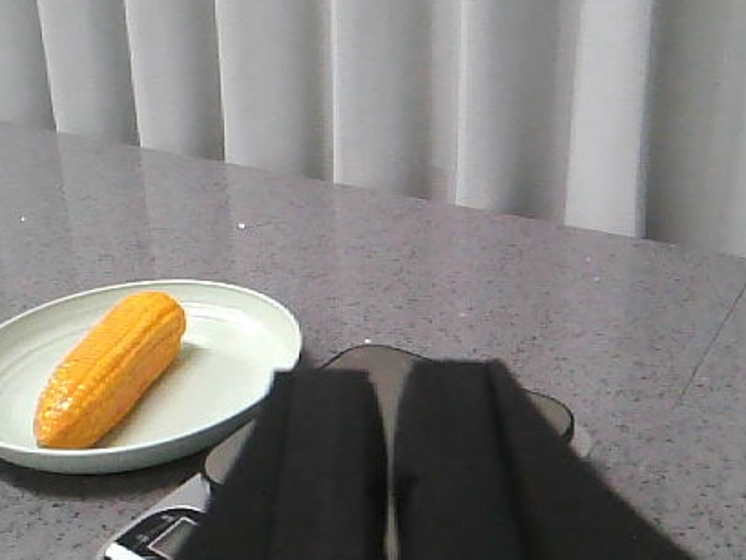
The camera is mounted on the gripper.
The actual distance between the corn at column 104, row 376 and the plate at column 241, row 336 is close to 11.1cm.
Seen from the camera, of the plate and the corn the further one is the plate.
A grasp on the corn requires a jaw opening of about 4.5cm.
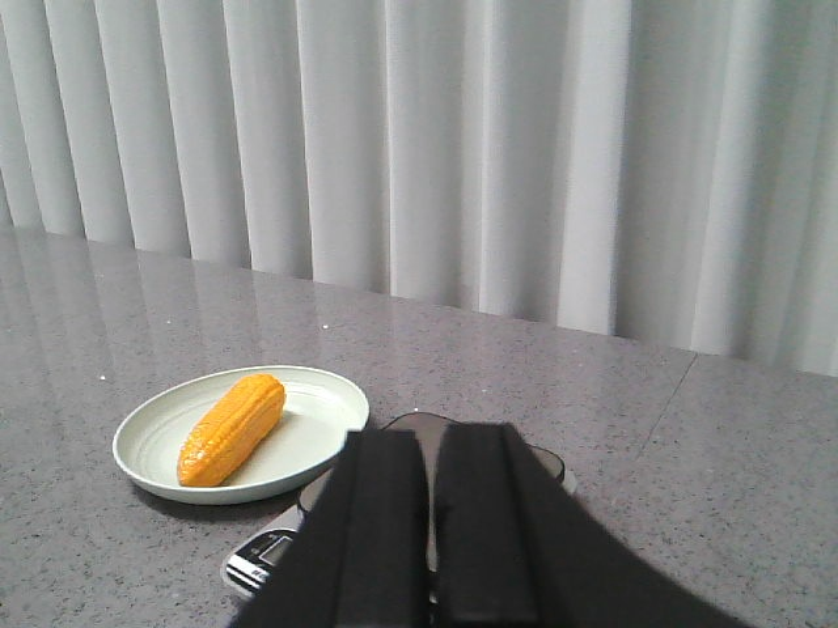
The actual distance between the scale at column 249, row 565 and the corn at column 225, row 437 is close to 12.2cm.
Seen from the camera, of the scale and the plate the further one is the plate.
